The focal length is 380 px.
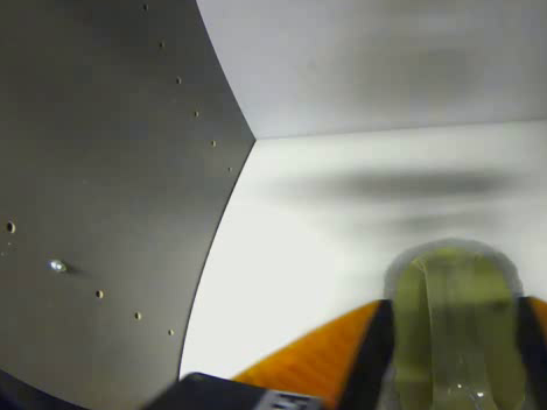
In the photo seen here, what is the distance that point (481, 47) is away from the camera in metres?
0.20

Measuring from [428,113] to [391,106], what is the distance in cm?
3.0

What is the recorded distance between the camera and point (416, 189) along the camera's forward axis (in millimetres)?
241

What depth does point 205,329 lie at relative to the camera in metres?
0.23

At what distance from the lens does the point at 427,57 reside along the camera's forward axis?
22.6cm

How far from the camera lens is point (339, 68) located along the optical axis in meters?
0.26

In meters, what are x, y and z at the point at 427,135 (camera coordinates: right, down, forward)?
(0.117, -0.061, 0.271)

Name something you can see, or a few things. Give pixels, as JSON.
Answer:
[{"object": "clear yellowish cup", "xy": [454, 340]}, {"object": "white cabinet", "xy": [85, 96]}]

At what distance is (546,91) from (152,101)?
0.28m

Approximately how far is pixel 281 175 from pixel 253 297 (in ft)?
0.37

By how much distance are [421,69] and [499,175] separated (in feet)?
0.34

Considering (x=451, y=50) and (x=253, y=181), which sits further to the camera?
(x=253, y=181)

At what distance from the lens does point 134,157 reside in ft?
0.72

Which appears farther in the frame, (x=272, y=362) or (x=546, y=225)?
(x=546, y=225)

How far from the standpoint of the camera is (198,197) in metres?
0.27

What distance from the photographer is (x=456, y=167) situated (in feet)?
0.79

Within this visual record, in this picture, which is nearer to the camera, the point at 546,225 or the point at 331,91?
the point at 546,225

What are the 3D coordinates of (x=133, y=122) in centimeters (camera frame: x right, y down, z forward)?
(-8.8, -4.8, 21.6)
